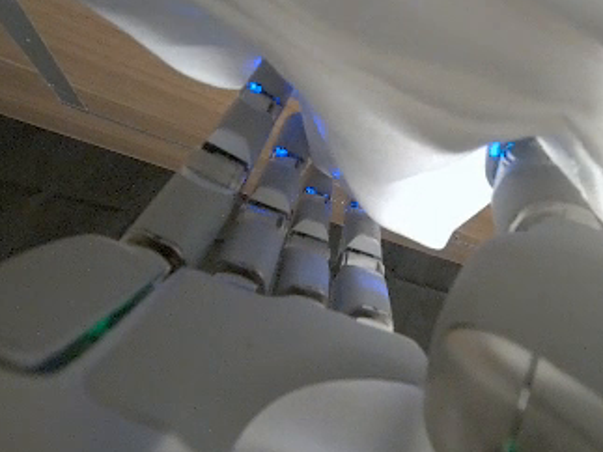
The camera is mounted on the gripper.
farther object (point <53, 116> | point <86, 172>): point <86, 172>
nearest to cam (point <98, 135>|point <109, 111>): point <109, 111>
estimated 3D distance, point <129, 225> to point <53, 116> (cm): 29
